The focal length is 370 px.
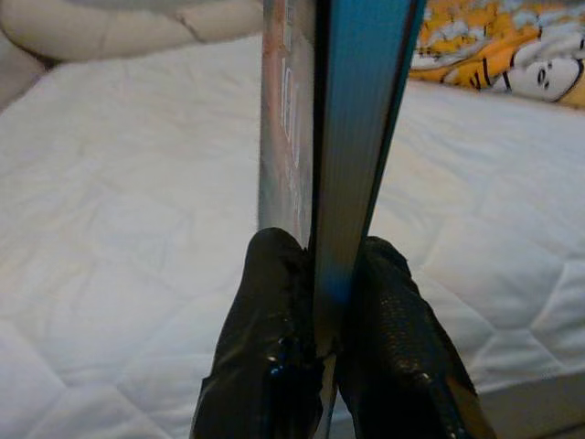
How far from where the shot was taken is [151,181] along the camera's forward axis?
517 mm

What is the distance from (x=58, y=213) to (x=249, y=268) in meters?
0.49

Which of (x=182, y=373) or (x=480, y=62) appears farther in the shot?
(x=480, y=62)

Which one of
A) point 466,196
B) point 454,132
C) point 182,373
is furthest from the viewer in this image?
point 454,132

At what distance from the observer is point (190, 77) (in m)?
0.88

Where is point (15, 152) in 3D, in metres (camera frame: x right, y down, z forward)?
(-0.470, -0.111, 0.626)

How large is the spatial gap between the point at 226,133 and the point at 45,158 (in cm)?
29.5

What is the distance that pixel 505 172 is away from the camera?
1.537 feet

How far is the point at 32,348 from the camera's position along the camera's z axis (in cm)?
32.3

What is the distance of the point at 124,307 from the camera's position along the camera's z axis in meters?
0.35

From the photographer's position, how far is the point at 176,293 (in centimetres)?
35.8

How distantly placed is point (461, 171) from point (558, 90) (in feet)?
0.87

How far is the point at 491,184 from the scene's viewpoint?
452 mm

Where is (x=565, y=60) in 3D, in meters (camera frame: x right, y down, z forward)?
(0.426, -0.245, 0.577)

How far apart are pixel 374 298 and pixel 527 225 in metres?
0.41

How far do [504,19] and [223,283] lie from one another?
105.3cm

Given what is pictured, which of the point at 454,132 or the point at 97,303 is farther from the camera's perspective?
the point at 454,132

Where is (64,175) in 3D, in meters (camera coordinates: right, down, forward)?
(-0.340, -0.063, 0.549)

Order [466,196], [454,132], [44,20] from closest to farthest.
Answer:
[466,196]
[454,132]
[44,20]

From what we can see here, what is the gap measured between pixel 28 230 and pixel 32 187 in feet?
0.39

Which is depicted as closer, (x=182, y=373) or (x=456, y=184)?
(x=182, y=373)

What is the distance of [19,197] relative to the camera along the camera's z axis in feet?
1.66

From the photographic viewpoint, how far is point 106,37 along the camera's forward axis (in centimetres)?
106.8
